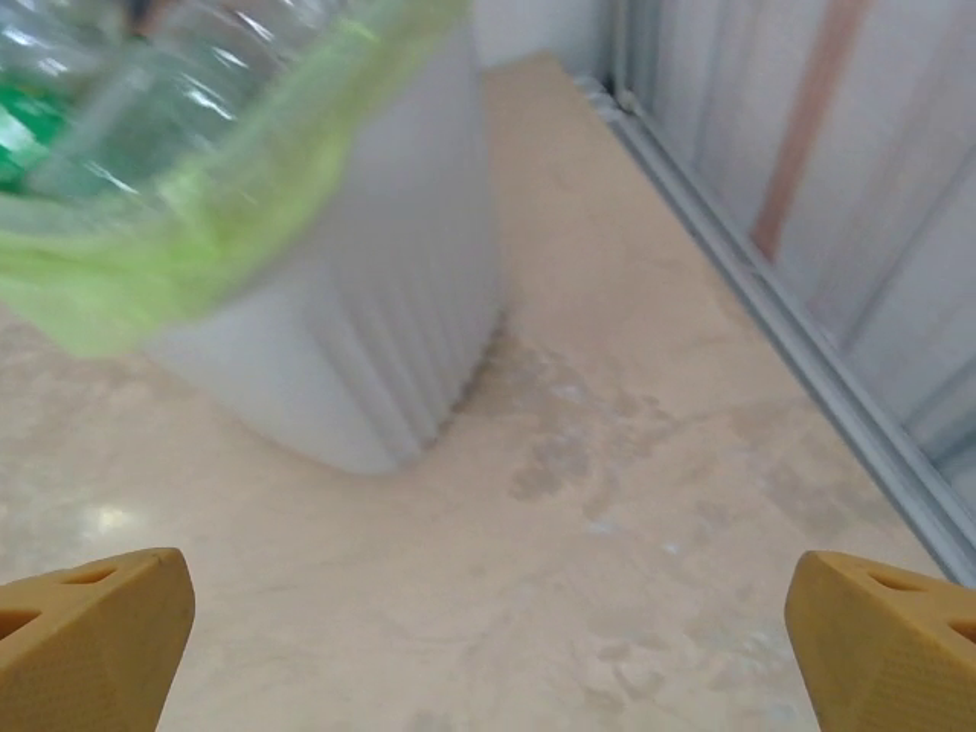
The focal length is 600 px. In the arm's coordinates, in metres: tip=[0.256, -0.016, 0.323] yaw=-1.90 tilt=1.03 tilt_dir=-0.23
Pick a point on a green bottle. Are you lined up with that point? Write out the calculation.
Green bottle: at (32, 115)
Spot straight below the gripper: (576, 692)
Gap right in the image ≈ -0.184 m
Gap up in the image ≈ 0.183 m
Image right, in the arm's axes = (cos(yaw), sin(yaw)) = (cos(-1.90), sin(-1.90)) = (-0.323, -0.946)
Image up, in the arm's axes = (-sin(yaw), cos(yaw)) = (0.946, -0.323)
Move = gap right × image right + gap up × image up = -0.184 × (-0.323, -0.946) + 0.183 × (0.946, -0.323) = (0.233, 0.115) m
Target = tip + move = (0.256, -0.016) + (0.233, 0.115) = (0.489, 0.099) m
Length of the move = √(0.233² + 0.115²) = 0.260 m
Lined up (within 0.02 m)? 0.260 ≥ 0.02, so no
